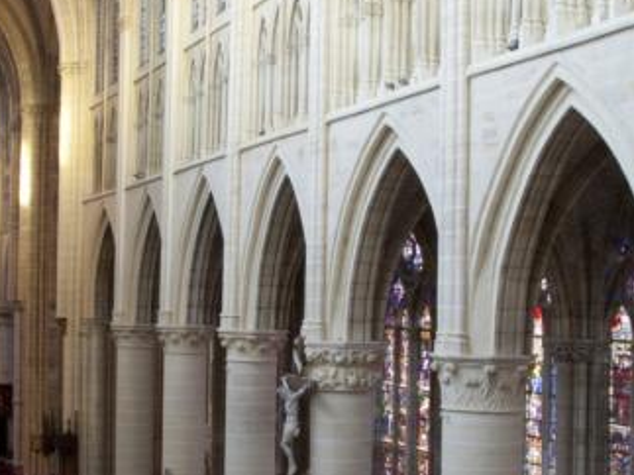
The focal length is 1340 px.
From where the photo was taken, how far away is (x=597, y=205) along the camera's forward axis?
22.7 meters

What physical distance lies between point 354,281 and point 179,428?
888 cm

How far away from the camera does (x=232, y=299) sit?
25165mm

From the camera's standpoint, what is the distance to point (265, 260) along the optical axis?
24634mm

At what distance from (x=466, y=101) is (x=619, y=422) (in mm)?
7854

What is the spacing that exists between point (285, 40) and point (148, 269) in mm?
10743

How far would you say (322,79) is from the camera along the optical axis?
21.5m

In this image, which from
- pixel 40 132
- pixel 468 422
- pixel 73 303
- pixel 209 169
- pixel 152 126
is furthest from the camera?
pixel 40 132

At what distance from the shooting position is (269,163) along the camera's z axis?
943 inches

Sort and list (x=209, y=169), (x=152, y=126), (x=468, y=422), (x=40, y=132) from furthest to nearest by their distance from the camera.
1. (x=40, y=132)
2. (x=152, y=126)
3. (x=209, y=169)
4. (x=468, y=422)

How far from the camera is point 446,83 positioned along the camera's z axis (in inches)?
688

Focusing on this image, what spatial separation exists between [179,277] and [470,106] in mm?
12803

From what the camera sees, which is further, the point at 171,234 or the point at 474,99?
the point at 171,234

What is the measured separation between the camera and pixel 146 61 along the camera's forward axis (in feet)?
108

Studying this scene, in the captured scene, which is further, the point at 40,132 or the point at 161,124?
the point at 40,132

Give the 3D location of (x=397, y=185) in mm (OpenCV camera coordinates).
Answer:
(1208, -778, 20165)

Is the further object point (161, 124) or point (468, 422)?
point (161, 124)

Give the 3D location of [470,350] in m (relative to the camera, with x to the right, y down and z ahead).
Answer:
(1.95, 1.44, 17.02)

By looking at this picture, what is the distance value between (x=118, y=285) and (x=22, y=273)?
47.8ft

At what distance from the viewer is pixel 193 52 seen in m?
29.0

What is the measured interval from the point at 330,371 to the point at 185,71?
34.4 feet

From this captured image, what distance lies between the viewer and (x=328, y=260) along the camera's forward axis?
69.5 ft

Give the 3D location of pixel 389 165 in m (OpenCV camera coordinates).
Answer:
(1.07, -1.05, 19.83)
